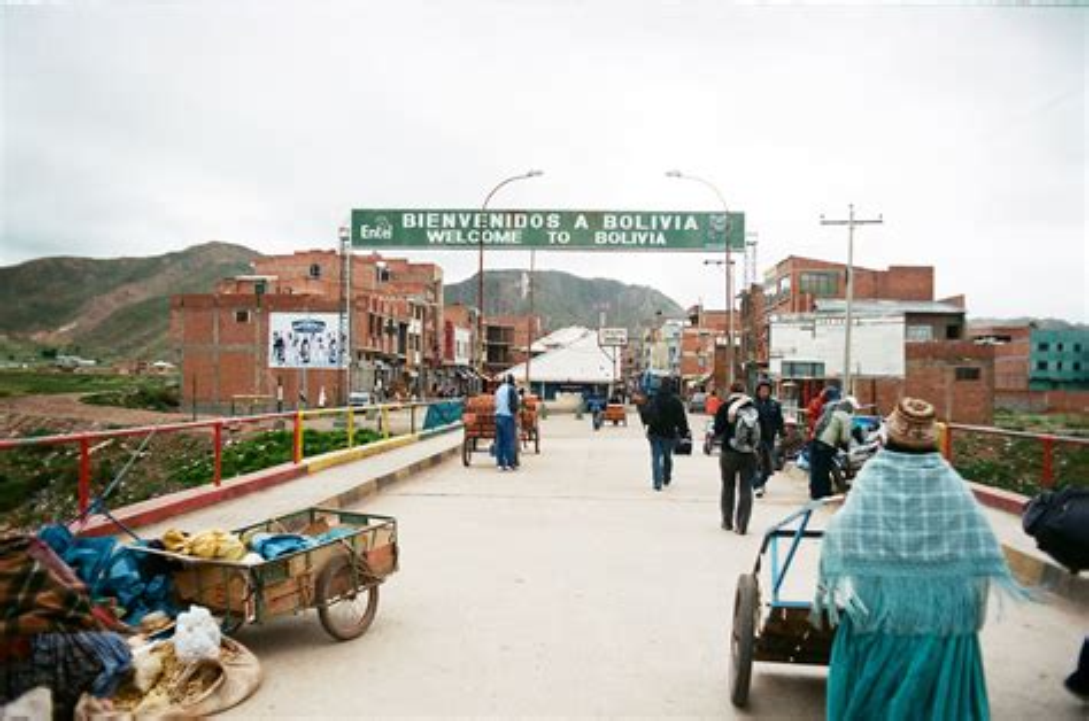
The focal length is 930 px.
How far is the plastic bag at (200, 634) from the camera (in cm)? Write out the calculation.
Opposite edges: (194, 605), (194, 663)
Actual size ~ 28.8 cm
Size in the image = 663 - 605 = 58 px
Depth = focal length * actual size / size in the image = 930 * 28.8 / 58 = 461.8 cm
